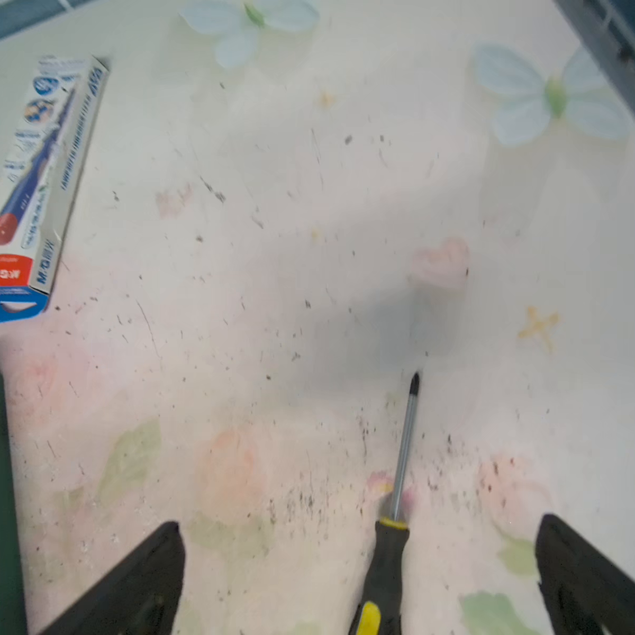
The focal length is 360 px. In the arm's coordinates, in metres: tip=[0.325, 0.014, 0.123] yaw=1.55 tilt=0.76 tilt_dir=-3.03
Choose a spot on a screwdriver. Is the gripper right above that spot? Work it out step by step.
Screwdriver: pixel (391, 549)
Spot straight below the gripper: (383, 484)
Error right in the picture ≈ 0.004 m
Error up in the picture ≈ -0.027 m
Picture right, in the arm's axes = (cos(yaw), sin(yaw)) = (cos(1.55), sin(1.55)) = (0.021, 1.000)
Picture up, in the arm's axes = (-sin(yaw), cos(yaw)) = (-1.000, 0.021)
Move = error right × picture right + error up × picture up = 0.004 × (0.021, 1.000) + (-0.027) × (-1.000, 0.021) = (0.027, 0.003) m
Goal = tip + move = (0.325, 0.014) + (0.027, 0.003) = (0.352, 0.017) m
Length of the move = √(0.027² + 0.003²) = 0.027 m
Lined up (within 0.02 m)? 0.027 ≥ 0.02, so no
